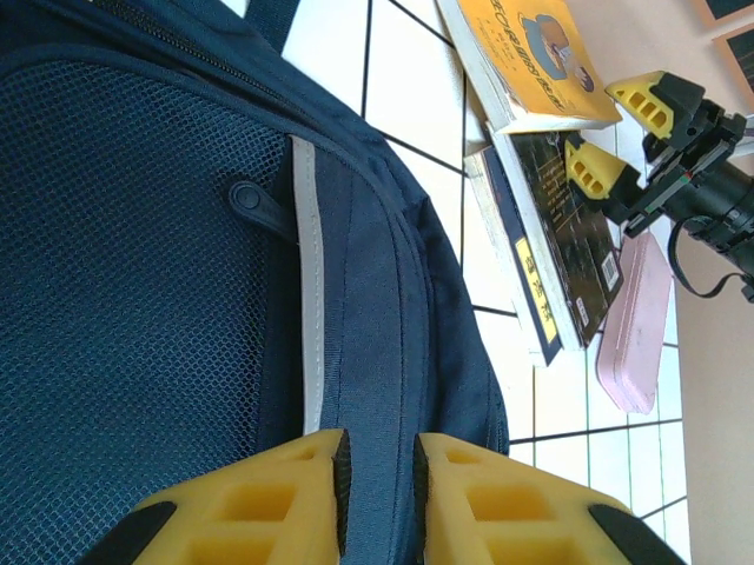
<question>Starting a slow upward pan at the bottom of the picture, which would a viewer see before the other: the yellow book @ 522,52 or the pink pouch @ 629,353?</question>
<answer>The pink pouch</answer>
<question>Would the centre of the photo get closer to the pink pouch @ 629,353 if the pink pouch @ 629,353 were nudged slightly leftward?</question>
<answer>Yes</answer>
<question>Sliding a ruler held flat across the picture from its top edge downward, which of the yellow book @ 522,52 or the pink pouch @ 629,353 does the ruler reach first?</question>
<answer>The yellow book</answer>
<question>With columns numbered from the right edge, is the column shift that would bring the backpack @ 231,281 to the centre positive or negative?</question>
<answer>Negative</answer>
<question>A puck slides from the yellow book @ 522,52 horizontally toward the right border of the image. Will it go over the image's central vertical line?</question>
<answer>No</answer>
